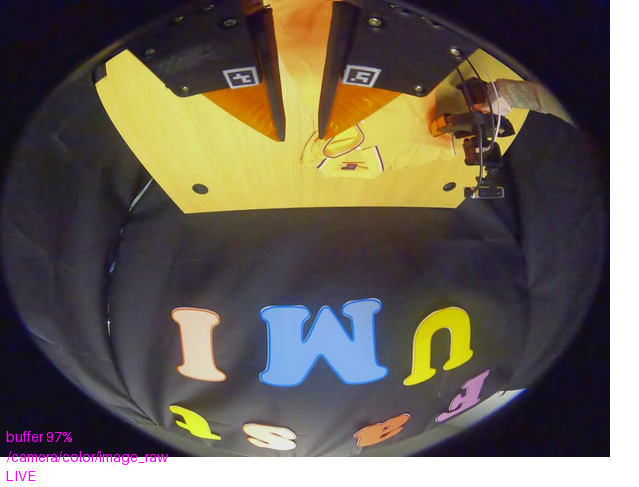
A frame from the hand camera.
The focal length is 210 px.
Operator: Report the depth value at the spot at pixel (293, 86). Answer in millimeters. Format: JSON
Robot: {"estimate_mm": 279}
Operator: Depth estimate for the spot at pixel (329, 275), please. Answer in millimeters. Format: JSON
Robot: {"estimate_mm": 602}
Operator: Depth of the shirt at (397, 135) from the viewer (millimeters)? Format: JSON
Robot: {"estimate_mm": 393}
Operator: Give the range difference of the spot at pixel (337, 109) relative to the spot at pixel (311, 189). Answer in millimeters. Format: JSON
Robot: {"estimate_mm": -522}
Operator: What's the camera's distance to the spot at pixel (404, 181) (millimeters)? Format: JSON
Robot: {"estimate_mm": 574}
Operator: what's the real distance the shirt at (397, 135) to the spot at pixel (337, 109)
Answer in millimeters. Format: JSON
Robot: {"estimate_mm": 387}
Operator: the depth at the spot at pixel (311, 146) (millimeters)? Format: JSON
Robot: {"estimate_mm": 445}
